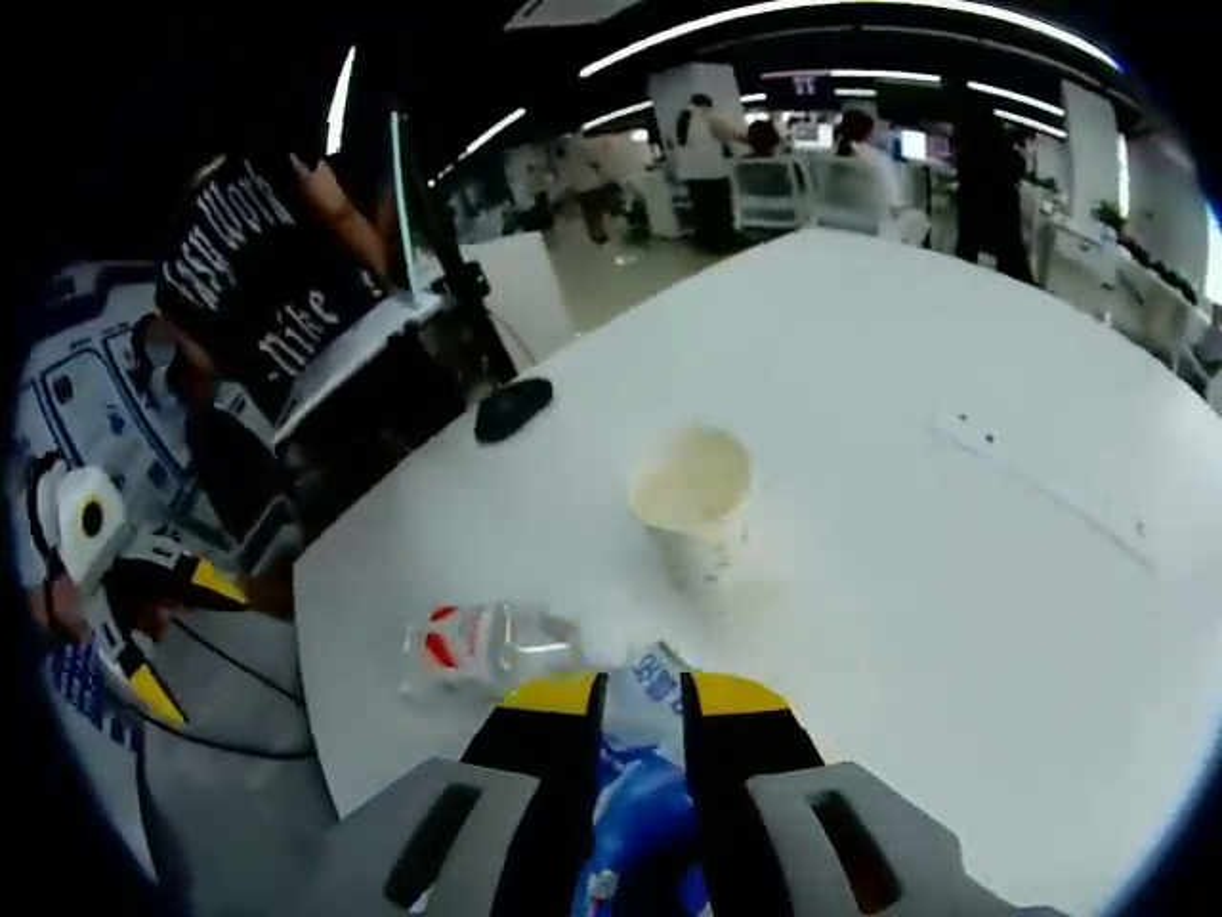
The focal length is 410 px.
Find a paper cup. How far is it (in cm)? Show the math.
Pixel: (690, 495)
Edges: (634, 511), (745, 511)
Span in pixels = 745 - 634 = 111 px
Physical span ≈ 5.3 cm
Depth = focal length · physical span / span in pixels = 410 · 5.3 / 111 = 19.6 cm
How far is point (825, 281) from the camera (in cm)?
51.5
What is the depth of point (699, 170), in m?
2.242
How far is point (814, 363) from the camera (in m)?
0.376
